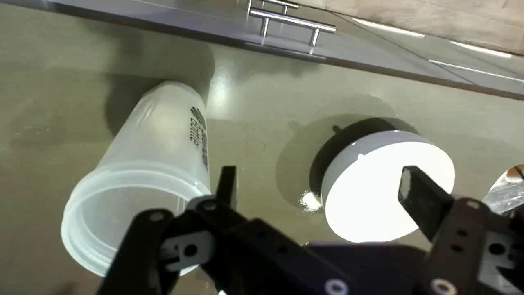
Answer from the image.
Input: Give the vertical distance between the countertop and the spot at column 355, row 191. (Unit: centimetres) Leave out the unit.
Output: 4.7
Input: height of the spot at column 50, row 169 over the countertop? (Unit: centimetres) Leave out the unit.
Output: 0.0
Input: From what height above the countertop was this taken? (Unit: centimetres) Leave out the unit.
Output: 32.0
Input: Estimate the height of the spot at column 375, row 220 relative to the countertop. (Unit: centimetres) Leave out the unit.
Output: 5.5
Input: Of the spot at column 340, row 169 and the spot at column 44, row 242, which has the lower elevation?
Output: spot at column 44, row 242
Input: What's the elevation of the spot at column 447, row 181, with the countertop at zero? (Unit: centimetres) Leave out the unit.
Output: 6.7
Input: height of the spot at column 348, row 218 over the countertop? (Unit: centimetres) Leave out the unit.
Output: 5.8
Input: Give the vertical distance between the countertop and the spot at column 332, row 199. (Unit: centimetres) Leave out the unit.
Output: 5.6
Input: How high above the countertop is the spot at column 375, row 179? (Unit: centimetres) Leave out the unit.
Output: 5.4
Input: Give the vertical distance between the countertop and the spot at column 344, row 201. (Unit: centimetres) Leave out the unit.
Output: 5.2
